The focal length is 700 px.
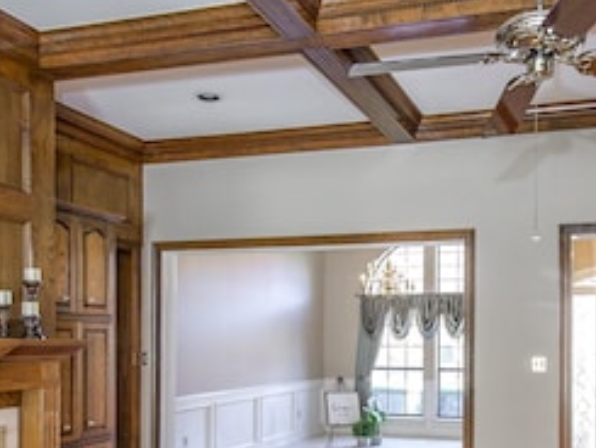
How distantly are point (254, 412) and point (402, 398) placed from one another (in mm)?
2883

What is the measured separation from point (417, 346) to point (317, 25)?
24.3 ft

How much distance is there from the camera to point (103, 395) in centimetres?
507

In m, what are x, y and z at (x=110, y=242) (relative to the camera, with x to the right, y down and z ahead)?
(-1.30, 0.16, 5.30)

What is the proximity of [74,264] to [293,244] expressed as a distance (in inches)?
67.5

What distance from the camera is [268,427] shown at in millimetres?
8426

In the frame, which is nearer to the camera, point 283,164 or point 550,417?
point 550,417

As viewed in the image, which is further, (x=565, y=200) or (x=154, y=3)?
(x=565, y=200)

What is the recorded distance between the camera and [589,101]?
4766 mm

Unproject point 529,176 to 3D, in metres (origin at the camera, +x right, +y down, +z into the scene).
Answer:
(1.73, -0.35, 5.14)

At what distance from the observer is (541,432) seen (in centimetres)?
480

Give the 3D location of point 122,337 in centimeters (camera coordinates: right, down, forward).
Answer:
(-148, 101, 629)

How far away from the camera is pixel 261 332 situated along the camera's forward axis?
863cm

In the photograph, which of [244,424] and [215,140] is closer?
[215,140]

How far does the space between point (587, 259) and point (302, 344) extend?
4232mm

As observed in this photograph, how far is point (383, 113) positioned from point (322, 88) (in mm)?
423

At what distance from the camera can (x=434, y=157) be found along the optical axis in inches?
214

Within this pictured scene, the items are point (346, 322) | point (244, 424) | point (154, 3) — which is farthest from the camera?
point (346, 322)

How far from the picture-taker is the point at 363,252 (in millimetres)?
10569

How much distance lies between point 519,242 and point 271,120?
2.09 m

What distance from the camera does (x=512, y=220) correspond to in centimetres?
514

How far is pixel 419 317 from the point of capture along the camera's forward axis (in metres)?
10.2

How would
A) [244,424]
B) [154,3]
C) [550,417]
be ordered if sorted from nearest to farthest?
[154,3] < [550,417] < [244,424]
